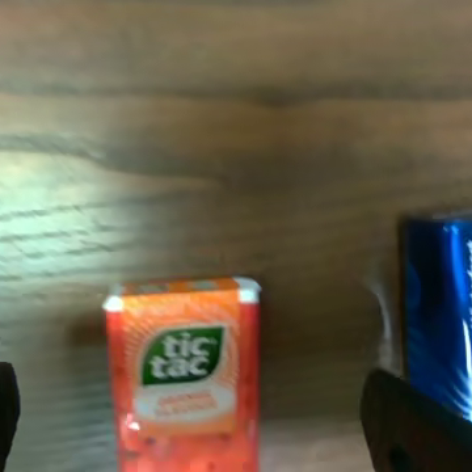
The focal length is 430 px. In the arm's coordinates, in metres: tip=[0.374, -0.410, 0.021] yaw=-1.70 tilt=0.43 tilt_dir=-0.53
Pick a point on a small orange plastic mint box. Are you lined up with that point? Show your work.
Small orange plastic mint box: pixel (181, 367)
Spot straight below the gripper: (177, 377)
Offset right in the picture ≈ 0.001 m
Offset up in the picture ≈ 0.002 m
Picture right, in the arm's axes = (cos(yaw), sin(yaw)) = (cos(-1.70), sin(-1.70)) = (-0.129, -0.992)
Picture up, in the arm's axes = (-sin(yaw), cos(yaw)) = (0.992, -0.129)
Move = offset right × picture right + offset up × picture up = 0.001 × (-0.129, -0.992) + 0.002 × (0.992, -0.129) = (0.002, -0.001) m
Goal = tip + move = (0.374, -0.410) + (0.002, -0.001) = (0.376, -0.411) m
Distance to move = √(0.002² + (-0.001)²) = 0.002 m
Lined up (within 0.02 m)? 0.002 < 0.02, so yes
